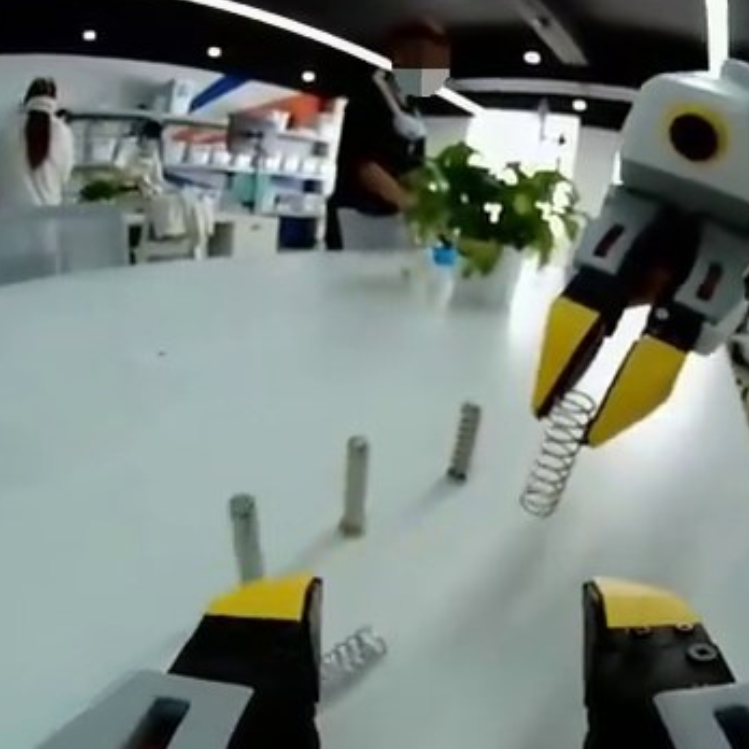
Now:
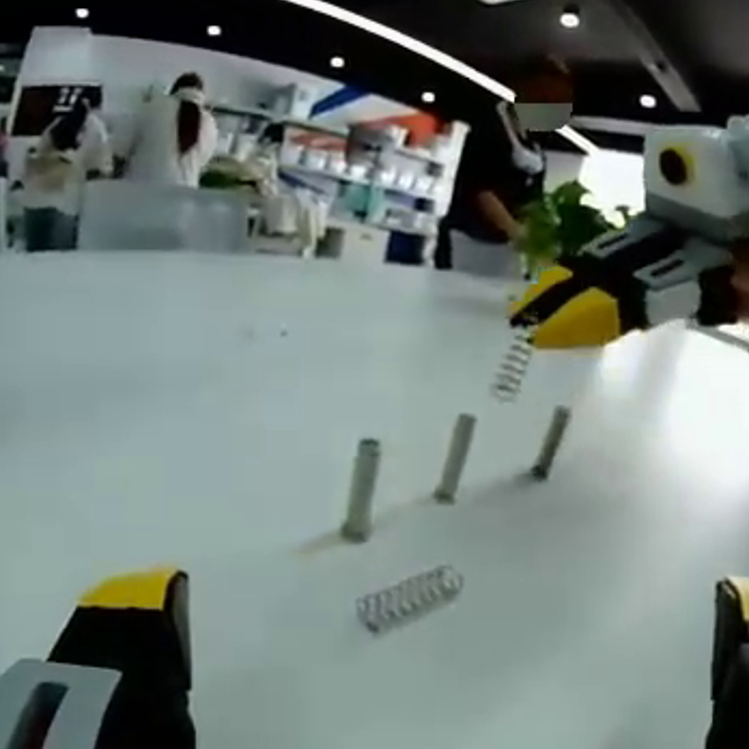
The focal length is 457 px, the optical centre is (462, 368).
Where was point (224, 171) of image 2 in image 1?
[107, 179]
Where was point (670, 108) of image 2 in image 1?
[555, 63]
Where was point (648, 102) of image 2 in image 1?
[533, 58]
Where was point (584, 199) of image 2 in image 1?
[471, 159]
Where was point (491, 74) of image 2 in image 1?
[367, 44]
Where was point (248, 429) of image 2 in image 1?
[132, 481]
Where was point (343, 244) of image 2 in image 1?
[233, 238]
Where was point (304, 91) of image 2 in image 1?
[183, 86]
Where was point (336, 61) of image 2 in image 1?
[214, 51]
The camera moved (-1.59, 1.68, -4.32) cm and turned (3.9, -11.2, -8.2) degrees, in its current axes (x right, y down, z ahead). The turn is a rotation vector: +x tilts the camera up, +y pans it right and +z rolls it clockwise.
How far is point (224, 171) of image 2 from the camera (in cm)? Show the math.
Same point in image 1: (107, 179)
Lens distortion: too large to triangulate
Estimated depth ≈ 273.9 cm
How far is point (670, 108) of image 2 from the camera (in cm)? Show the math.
Same point in image 1: (555, 63)
Lens distortion: too large to triangulate
Estimated depth ≈ 392.1 cm
